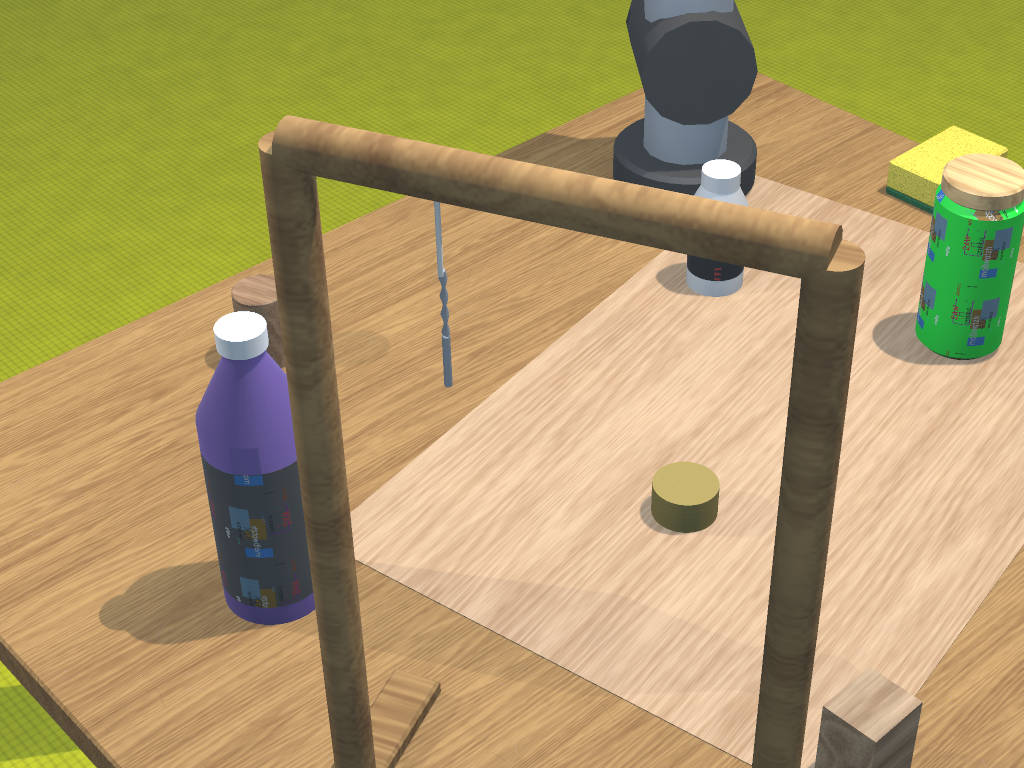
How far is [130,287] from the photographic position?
2.98 meters

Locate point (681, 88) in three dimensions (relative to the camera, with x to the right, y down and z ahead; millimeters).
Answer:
(138, -240, 1386)

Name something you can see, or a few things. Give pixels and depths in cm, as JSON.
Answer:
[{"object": "bottle", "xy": [254, 477], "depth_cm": 99.9}, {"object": "cap", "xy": [685, 497], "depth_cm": 112.3}]

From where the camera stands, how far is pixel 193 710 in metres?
1.02

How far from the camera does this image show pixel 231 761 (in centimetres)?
98.5

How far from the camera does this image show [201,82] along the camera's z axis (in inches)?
141.28

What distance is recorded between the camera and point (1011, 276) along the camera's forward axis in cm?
124.1

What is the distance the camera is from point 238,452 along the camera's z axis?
98.7 centimetres

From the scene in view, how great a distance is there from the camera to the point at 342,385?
1.27m

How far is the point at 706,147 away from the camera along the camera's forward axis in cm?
144.1

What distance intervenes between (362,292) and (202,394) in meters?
0.17

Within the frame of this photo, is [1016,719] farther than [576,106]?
No

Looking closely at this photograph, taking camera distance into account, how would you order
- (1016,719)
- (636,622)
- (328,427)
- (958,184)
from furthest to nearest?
(958,184)
(636,622)
(1016,719)
(328,427)

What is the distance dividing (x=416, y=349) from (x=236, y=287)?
14.4 cm

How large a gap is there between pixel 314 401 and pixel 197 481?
41.9 cm

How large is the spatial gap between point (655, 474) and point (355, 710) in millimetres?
310

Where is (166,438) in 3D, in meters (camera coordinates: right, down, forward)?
(-0.248, 0.039, 1.223)
